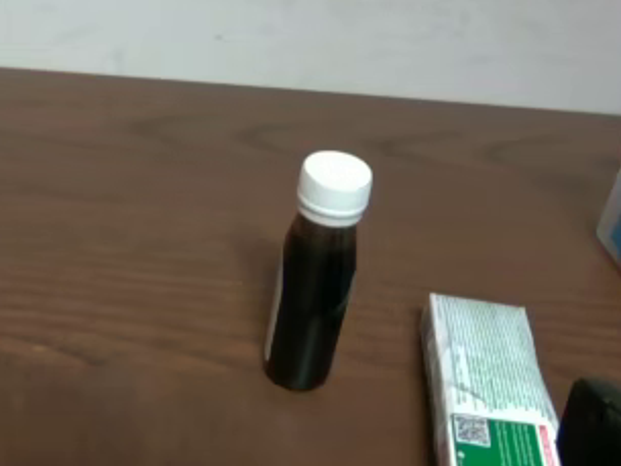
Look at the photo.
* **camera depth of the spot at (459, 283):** 41.3 cm.
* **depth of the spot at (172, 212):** 42.4 cm.
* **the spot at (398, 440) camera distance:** 30.9 cm.
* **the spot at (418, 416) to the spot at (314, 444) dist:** 5.4 cm.
